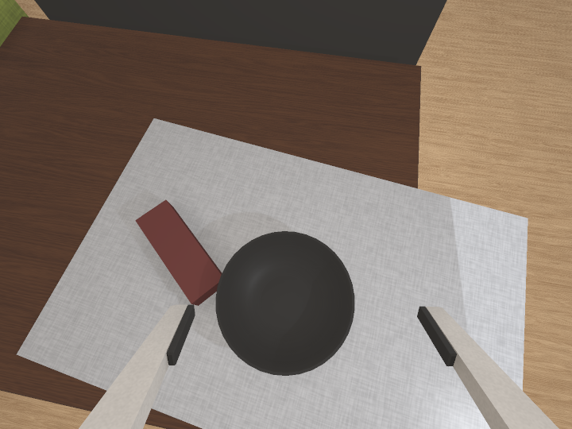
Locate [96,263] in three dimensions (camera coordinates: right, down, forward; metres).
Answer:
(-0.260, 0.067, 0.408)

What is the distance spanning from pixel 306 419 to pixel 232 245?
229 mm

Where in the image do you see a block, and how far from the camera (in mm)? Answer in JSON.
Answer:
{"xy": [180, 253], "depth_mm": 380}

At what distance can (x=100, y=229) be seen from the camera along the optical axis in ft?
1.395

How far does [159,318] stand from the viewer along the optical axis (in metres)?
0.381

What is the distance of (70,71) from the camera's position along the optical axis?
538 mm

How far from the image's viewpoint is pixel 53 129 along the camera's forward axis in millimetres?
492

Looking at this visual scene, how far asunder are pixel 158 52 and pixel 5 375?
544mm

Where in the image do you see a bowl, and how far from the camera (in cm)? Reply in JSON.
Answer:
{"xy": [285, 303], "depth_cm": 38.2}

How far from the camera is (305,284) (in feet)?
1.280

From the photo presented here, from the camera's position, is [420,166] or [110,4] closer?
[110,4]

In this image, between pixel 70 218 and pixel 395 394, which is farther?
pixel 70 218

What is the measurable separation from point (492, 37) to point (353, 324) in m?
2.121

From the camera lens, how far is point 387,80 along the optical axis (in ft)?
1.710

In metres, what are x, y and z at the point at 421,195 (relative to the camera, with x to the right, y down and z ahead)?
(0.200, -0.029, 0.439)

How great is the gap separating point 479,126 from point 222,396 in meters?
1.710

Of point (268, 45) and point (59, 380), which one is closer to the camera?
point (59, 380)

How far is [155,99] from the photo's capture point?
20.17 inches

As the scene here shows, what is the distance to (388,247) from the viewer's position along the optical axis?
41.1cm
